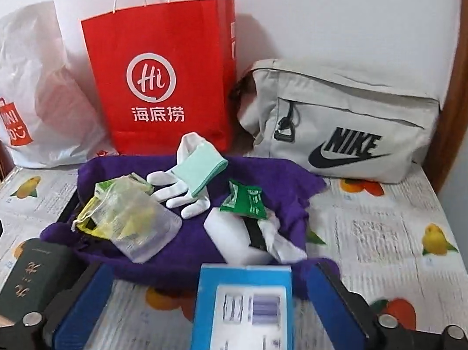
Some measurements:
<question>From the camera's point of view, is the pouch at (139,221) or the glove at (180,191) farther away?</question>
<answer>glove</answer>
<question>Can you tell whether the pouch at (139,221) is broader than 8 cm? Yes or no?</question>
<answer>yes</answer>
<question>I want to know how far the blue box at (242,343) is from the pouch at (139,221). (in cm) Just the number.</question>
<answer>20.5</answer>
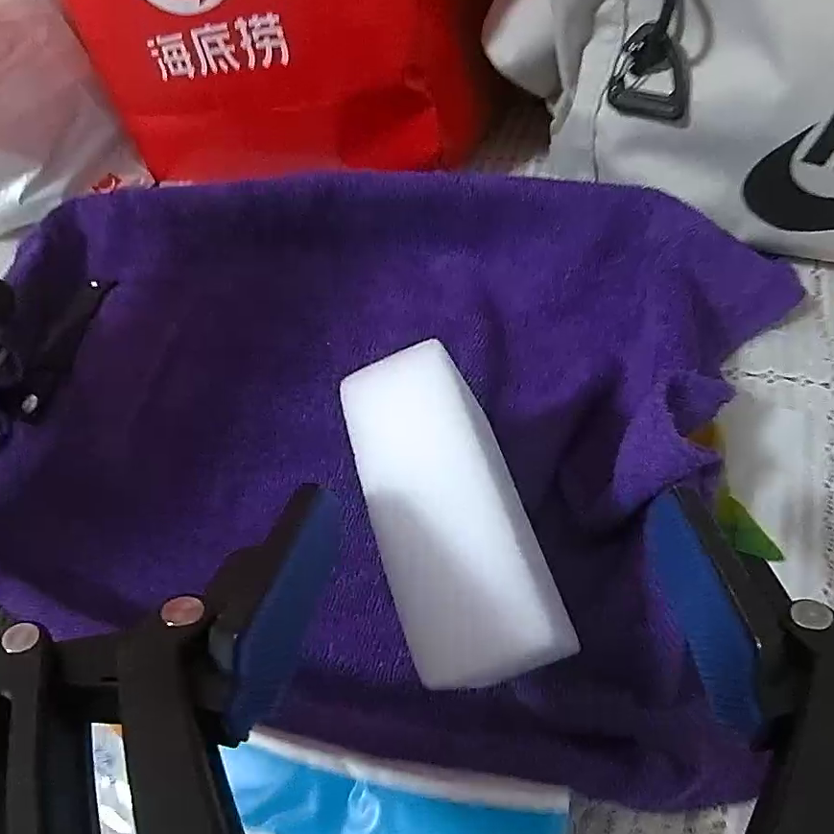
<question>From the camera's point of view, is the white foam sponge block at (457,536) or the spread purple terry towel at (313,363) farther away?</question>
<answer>spread purple terry towel</answer>
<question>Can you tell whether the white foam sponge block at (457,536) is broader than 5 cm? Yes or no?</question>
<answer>no</answer>
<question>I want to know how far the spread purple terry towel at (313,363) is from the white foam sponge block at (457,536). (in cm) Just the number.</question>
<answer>13.1</answer>
